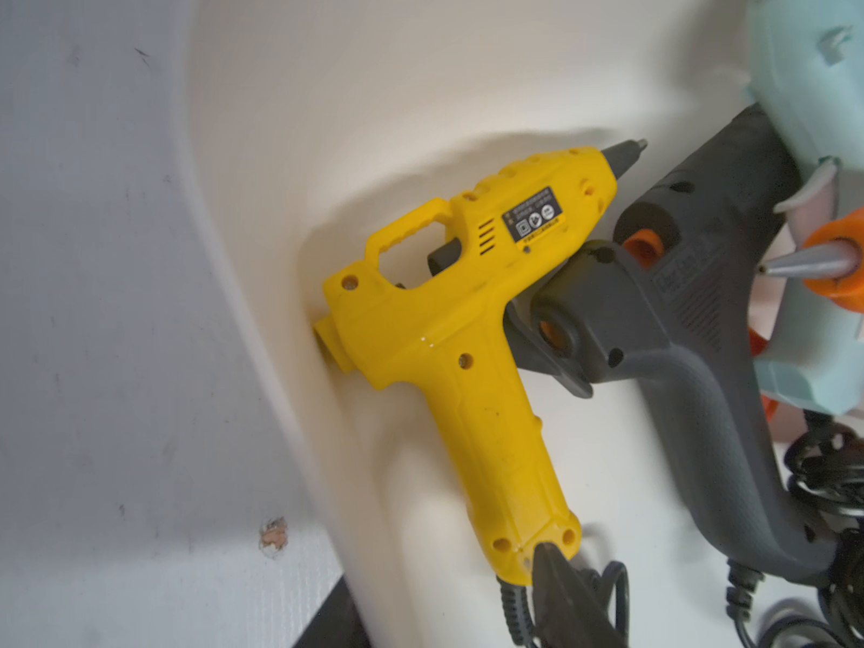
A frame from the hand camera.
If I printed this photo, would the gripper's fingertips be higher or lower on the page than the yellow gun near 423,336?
lower
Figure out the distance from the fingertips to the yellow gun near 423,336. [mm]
about 50mm
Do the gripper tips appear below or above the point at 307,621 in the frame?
above
